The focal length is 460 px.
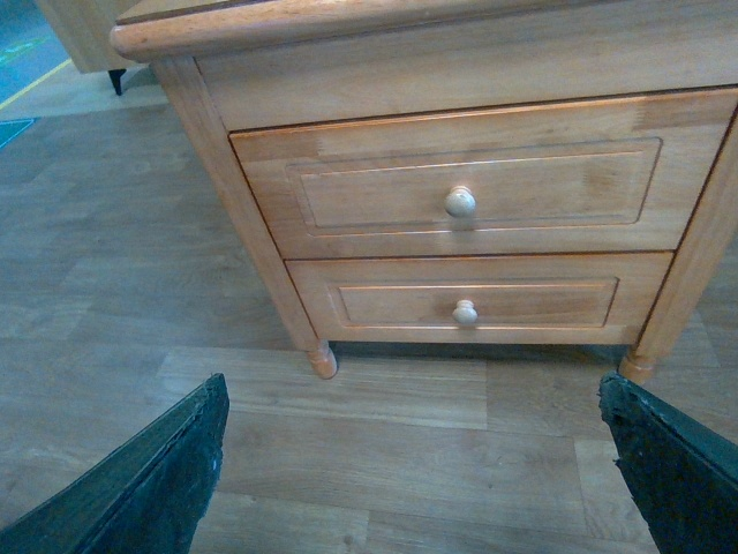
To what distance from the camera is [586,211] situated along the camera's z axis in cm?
38.2

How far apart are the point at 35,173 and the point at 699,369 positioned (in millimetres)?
1696

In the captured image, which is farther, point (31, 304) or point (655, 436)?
point (31, 304)

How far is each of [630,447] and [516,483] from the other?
19.86 inches

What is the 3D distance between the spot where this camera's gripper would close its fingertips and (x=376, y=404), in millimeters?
560

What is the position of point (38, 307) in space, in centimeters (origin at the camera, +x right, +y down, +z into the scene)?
(-67.7, 5.1, 92.9)

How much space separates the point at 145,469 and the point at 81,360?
88.2cm

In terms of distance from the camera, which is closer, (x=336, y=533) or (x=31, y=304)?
(x=336, y=533)

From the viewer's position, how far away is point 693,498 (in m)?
0.076

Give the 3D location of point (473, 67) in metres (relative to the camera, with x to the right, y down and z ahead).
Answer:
(0.070, -0.146, 0.309)

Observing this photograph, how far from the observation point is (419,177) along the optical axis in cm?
38.0

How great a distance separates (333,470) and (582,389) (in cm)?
34.1

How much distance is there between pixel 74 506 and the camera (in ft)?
0.204

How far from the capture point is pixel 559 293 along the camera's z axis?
0.464 meters

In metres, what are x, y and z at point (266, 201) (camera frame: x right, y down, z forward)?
(-0.095, -0.075, 0.425)

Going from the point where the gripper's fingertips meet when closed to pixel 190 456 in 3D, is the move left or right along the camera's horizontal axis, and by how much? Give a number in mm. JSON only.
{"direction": "left", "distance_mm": 40}

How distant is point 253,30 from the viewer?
0.988ft

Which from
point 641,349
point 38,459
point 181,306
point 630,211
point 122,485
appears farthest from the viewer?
point 181,306

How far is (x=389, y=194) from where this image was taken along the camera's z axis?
0.398 m

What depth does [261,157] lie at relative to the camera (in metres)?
0.389

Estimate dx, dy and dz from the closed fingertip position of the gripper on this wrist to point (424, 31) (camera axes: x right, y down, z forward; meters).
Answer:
(0.028, -0.185, 0.196)

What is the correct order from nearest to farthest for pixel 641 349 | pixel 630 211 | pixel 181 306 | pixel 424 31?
pixel 424 31
pixel 630 211
pixel 641 349
pixel 181 306

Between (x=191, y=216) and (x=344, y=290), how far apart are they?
67.8cm

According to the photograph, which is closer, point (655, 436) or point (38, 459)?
point (655, 436)

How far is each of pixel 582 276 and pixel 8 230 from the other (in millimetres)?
1350

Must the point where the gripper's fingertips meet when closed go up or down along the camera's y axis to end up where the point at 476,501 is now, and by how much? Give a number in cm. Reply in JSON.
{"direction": "down", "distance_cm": 23.2}

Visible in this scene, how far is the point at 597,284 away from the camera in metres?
0.446
